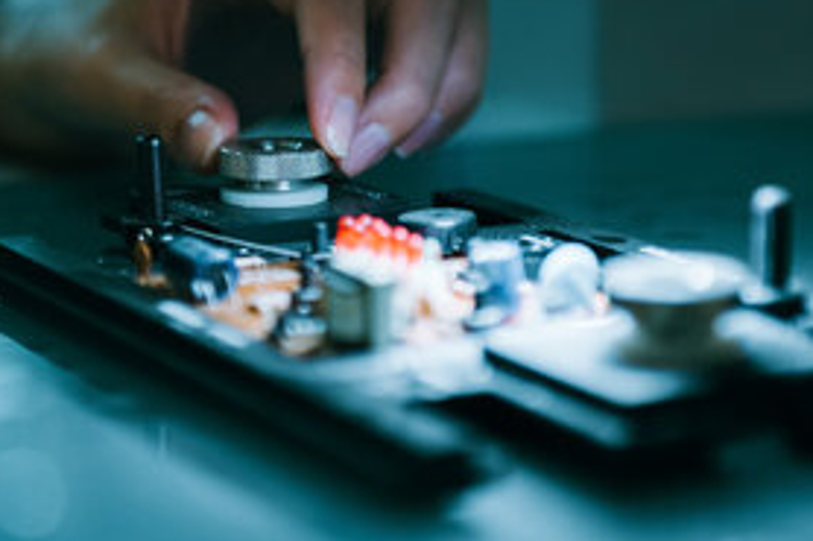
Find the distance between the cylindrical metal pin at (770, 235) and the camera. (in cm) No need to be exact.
61 centimetres.

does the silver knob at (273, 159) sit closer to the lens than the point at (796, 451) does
No.

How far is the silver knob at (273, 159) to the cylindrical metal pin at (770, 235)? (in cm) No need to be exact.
14 centimetres.

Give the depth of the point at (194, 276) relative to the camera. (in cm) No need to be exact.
61 centimetres.

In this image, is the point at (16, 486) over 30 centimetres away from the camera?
Yes.

